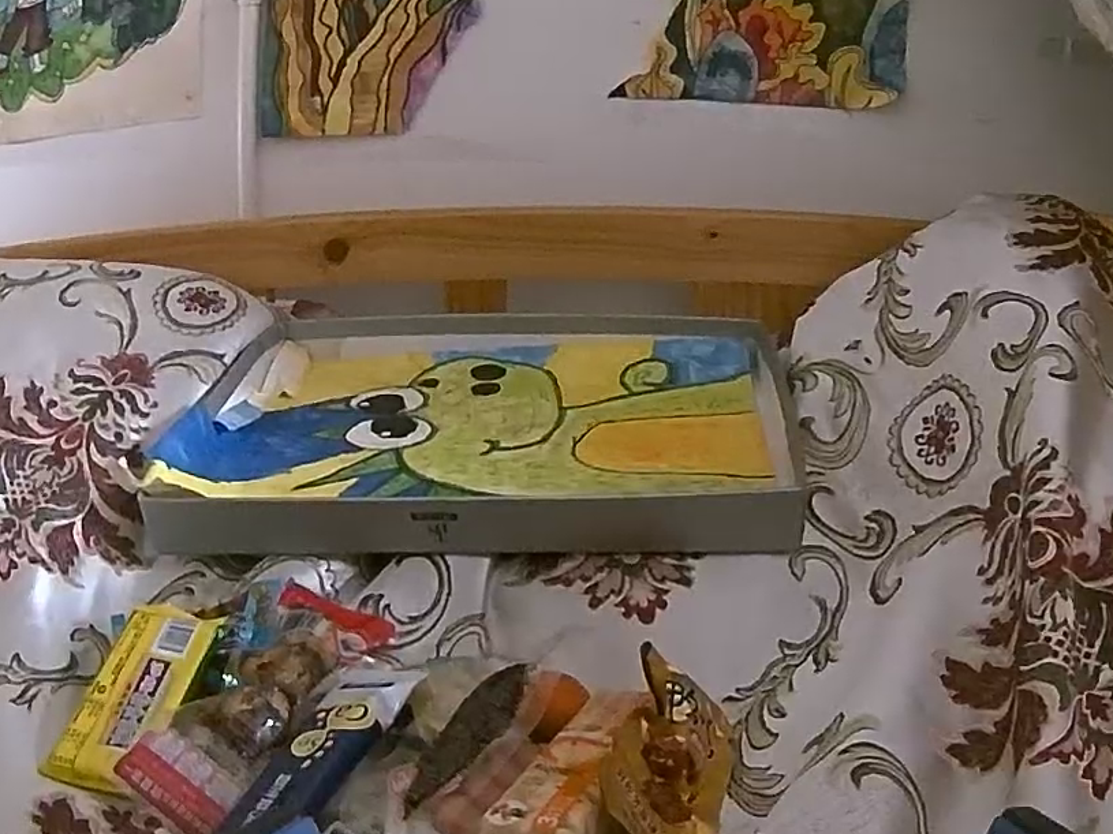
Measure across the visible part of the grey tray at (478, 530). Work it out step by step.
Physical size ≈ 37.4 cm
Edge pixels: (158, 436), (795, 434)
Size in pixels = √((795 − 158)² + (436 − 434)²) = 637 px
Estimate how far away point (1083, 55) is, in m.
0.74
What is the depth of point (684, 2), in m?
0.72
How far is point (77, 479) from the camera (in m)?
0.52
